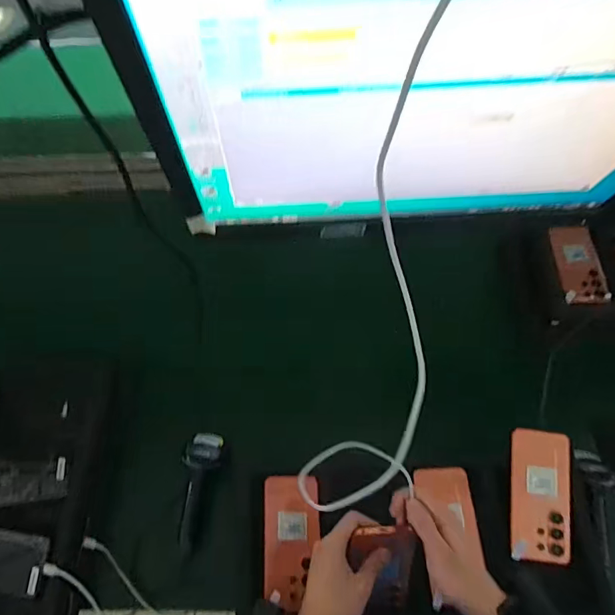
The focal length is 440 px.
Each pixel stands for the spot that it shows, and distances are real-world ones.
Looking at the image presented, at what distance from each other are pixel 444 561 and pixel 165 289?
0.61m

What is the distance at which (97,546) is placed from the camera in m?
0.63

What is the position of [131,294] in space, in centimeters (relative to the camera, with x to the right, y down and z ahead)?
(-32.4, -2.3, 78.6)

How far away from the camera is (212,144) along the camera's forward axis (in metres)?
0.29

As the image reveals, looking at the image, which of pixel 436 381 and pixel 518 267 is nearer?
pixel 436 381

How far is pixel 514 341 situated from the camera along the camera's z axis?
32.75 inches

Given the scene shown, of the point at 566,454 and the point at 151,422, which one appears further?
the point at 151,422

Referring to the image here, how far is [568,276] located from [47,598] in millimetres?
994

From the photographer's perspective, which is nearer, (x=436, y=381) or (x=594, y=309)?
(x=436, y=381)

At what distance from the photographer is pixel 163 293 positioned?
2.653 ft

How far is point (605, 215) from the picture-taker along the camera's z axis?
0.41m

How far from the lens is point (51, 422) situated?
70.0cm

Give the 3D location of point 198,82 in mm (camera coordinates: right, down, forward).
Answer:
(-59, -120, 238)

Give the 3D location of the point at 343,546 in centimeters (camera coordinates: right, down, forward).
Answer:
(3.8, 26.9, 49.4)

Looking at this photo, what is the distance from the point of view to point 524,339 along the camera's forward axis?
0.83m

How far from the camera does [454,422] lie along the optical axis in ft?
2.29

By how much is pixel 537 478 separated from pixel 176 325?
2.052 ft

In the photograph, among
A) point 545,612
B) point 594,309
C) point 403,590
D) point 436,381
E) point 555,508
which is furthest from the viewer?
point 594,309

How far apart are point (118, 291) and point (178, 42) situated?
635 mm

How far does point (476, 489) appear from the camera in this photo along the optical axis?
65.6 cm

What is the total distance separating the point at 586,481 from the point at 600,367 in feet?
0.72

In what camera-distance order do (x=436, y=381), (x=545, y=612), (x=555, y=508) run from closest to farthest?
(x=545, y=612) < (x=555, y=508) < (x=436, y=381)
